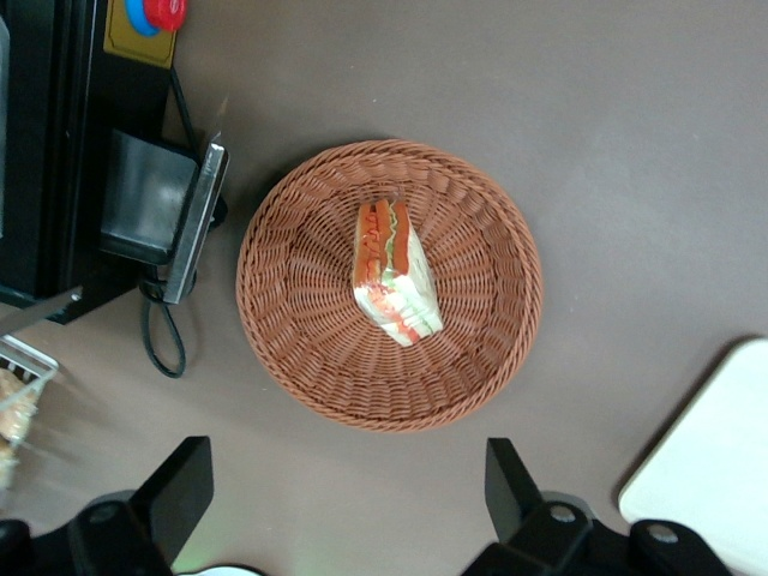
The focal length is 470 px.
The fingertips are 13.3 inches off the work surface.
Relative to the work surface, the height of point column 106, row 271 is 2.8 inches.
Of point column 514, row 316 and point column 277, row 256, point column 514, row 316 is higher.
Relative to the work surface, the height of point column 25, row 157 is 5.5 inches.
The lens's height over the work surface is 18.7 inches.
